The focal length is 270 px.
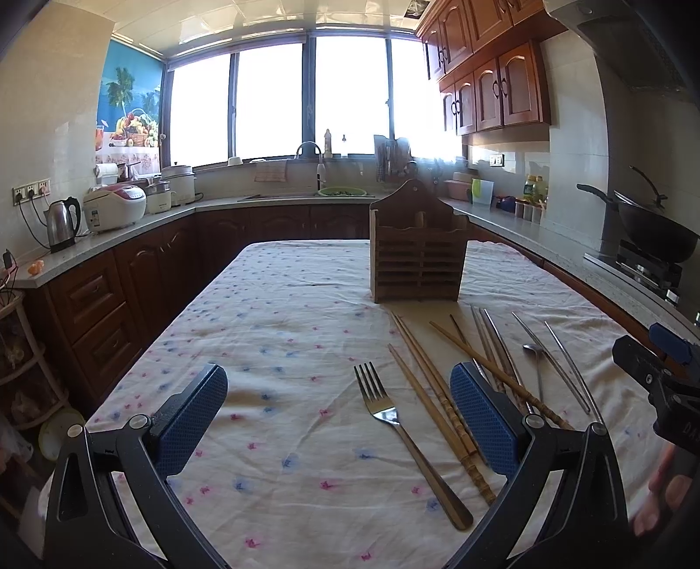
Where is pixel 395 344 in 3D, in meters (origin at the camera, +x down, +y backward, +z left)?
(0.067, -0.309, -0.069)

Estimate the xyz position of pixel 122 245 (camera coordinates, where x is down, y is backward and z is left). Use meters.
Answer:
(-0.171, -0.836, 0.871)

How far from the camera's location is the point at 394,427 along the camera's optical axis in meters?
0.20

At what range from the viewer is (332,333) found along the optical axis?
0.33 meters

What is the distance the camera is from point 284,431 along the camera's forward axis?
0.19 m

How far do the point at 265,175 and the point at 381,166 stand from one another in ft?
2.79

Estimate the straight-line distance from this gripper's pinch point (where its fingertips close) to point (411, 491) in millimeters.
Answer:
118

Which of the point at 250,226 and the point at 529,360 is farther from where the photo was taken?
the point at 250,226

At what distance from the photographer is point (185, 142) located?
1.88 meters

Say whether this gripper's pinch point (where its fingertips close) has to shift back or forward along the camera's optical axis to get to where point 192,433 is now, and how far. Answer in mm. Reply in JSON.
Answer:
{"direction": "back", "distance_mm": 58}

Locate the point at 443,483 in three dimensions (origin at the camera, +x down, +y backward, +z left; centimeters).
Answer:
(13.9, -14.3, -7.6)

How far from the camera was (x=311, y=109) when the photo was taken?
1818mm

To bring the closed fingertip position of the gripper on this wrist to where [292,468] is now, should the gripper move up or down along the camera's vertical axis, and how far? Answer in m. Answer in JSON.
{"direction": "down", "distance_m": 0.097}

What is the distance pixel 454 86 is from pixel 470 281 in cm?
175.1

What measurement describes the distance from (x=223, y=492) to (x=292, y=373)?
0.14m

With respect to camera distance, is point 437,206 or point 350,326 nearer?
point 350,326

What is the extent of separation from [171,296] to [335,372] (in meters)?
1.29

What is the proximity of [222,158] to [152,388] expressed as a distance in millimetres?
2260

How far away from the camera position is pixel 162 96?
1590 millimetres

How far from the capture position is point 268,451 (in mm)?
174

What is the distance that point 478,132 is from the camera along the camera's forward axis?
4.168 ft

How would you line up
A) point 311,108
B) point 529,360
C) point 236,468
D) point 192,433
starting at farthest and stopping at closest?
point 311,108 > point 529,360 > point 236,468 > point 192,433

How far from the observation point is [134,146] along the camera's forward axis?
1442 mm

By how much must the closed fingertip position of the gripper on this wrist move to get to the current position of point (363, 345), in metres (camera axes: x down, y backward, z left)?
(0.032, -0.176, -0.031)

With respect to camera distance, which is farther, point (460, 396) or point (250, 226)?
point (250, 226)

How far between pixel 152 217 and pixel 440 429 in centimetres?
157.2

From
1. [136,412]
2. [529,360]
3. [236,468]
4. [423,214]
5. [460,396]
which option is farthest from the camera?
[423,214]
